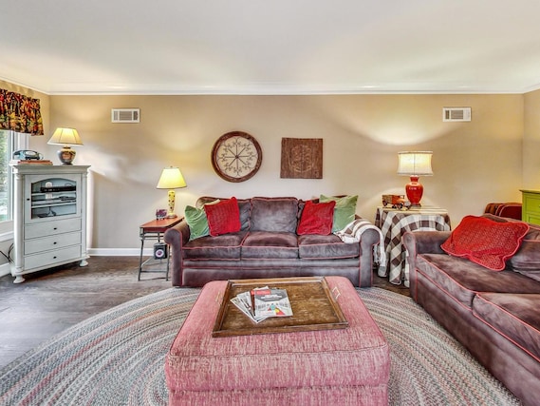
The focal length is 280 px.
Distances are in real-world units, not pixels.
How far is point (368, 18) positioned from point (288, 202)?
2.05m

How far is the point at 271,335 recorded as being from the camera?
1.38 metres

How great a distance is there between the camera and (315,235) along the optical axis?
3171 mm

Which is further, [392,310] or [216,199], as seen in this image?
[216,199]

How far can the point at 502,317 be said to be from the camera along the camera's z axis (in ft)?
4.86

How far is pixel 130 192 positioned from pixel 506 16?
15.2ft

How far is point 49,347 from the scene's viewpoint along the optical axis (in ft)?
6.59

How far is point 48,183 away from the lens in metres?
3.45

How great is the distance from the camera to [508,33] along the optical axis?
2474mm

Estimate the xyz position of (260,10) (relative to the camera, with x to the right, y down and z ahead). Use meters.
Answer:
(-0.07, -1.49, 2.20)

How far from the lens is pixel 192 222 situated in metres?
3.15

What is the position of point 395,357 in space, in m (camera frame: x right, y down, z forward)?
(0.83, 1.01, 1.82)

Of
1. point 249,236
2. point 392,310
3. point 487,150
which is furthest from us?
point 487,150

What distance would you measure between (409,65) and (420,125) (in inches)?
39.6

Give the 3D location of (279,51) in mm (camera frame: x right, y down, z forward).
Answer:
(104, -1566, 2921)

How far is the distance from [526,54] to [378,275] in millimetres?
2876

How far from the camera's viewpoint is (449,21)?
7.51 ft

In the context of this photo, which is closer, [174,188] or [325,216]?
[325,216]

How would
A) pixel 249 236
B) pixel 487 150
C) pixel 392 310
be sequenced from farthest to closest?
pixel 487 150 > pixel 249 236 > pixel 392 310

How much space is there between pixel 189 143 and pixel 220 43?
1.67 meters

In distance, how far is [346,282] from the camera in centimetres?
200

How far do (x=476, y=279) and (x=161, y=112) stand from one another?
13.6ft
